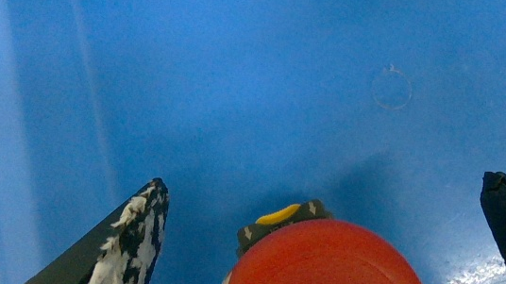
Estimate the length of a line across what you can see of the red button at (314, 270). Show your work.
True size ≈ 3.5 cm
Opposite edges: (232, 270), (413, 270)
Size in the image = 413 - 232 = 181 px
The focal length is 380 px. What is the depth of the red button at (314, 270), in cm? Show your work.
Distance = focal length × true size / size in the image = 380 × 3.5 / 181 = 7.3 cm
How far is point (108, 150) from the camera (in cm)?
13.6
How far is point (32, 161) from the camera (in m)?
0.12
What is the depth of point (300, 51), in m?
0.15
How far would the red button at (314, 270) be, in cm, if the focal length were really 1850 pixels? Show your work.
Distance = focal length × true size / size in the image = 1850 × 3.5 / 181 = 35.8 cm
